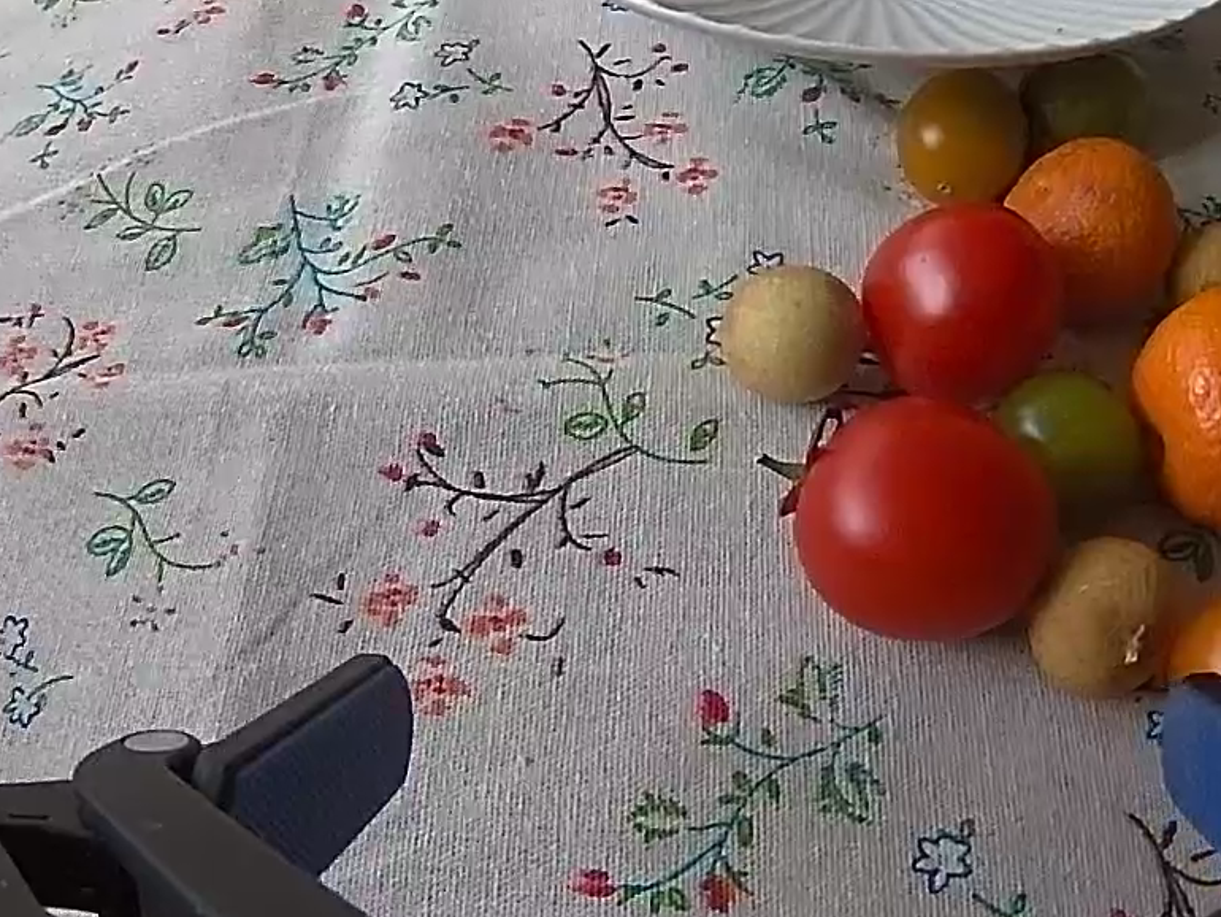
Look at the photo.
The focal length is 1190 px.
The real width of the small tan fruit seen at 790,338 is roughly 1 inch.
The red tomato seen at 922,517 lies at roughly 7 inches from the camera.
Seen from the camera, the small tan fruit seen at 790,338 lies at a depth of 8 inches.
